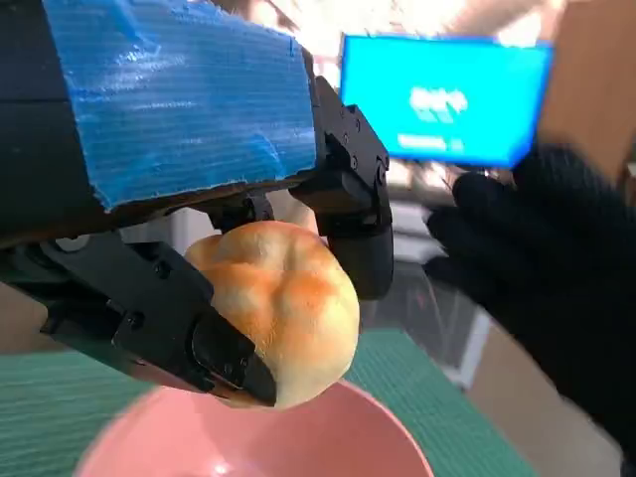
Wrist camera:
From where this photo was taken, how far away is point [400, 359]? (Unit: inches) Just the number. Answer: 19.1
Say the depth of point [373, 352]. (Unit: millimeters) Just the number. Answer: 492
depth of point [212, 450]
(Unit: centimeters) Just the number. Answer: 28.9
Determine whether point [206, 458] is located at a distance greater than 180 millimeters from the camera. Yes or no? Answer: Yes.
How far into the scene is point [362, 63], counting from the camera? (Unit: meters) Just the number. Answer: 1.047
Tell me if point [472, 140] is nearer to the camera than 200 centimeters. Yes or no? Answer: Yes.
